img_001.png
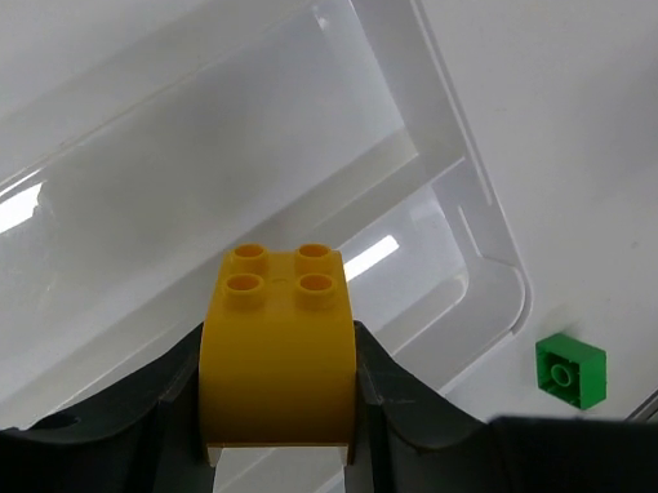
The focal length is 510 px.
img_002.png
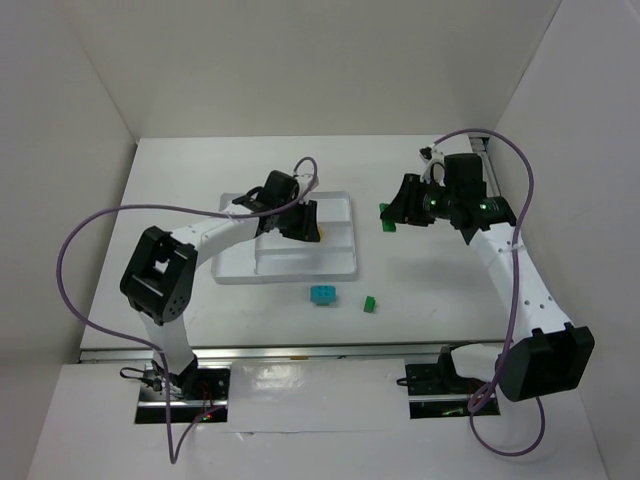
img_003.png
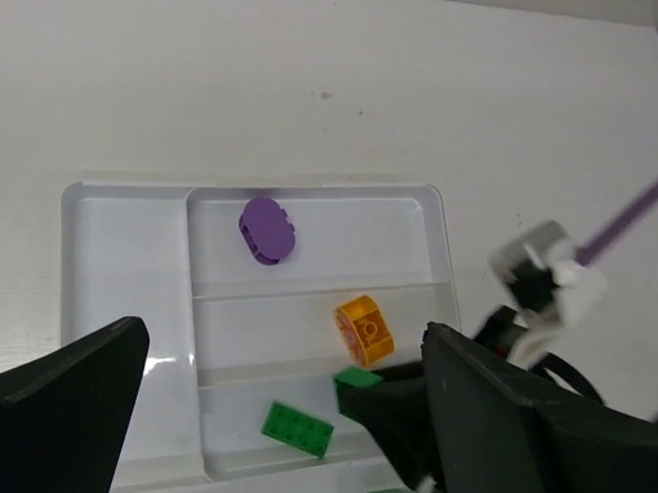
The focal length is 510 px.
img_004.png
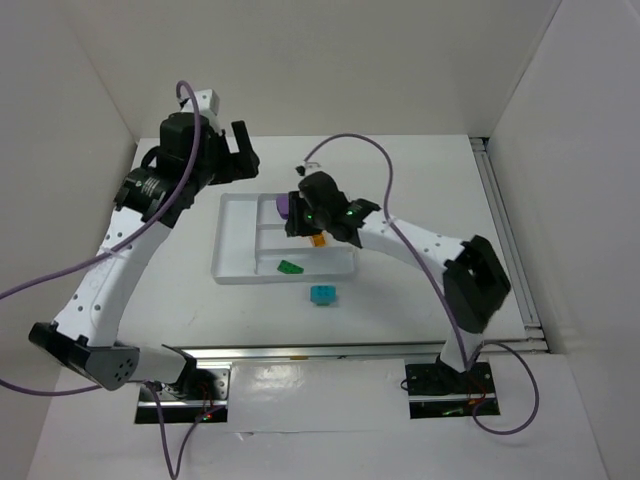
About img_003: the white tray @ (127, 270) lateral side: Left
